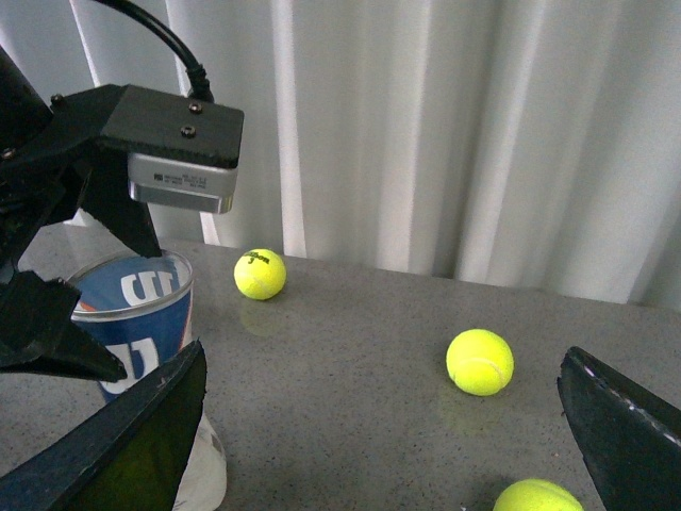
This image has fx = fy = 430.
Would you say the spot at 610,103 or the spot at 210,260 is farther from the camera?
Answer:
The spot at 210,260.
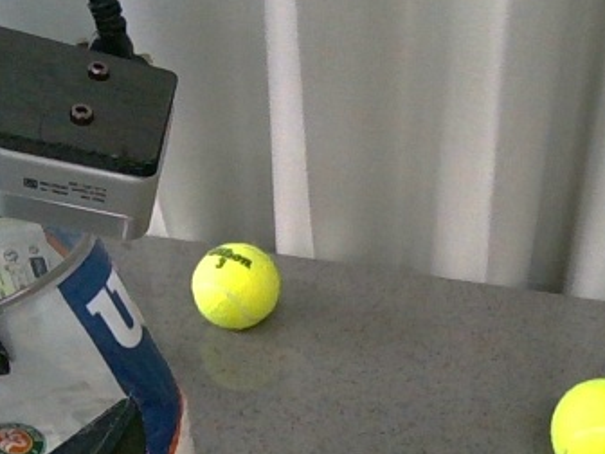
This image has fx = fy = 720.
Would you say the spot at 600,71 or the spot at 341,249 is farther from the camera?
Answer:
The spot at 341,249.
